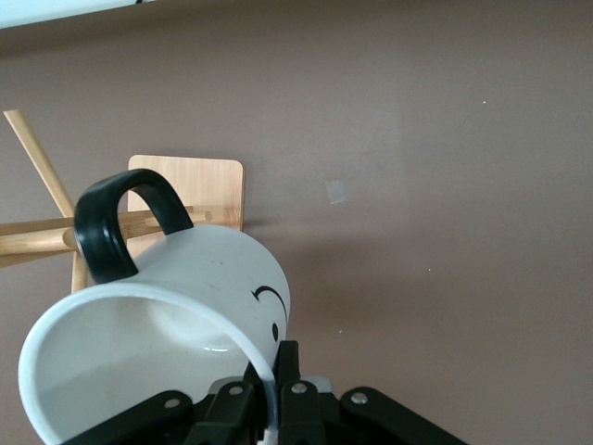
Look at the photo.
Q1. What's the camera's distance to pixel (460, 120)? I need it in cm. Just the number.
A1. 45.7

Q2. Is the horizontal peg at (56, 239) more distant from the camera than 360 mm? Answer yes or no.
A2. no

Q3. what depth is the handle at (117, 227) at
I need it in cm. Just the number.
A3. 12.0

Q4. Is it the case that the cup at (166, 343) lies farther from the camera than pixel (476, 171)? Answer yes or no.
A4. no

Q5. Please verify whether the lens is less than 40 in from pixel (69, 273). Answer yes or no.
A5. yes

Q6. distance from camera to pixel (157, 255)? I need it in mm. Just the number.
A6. 140

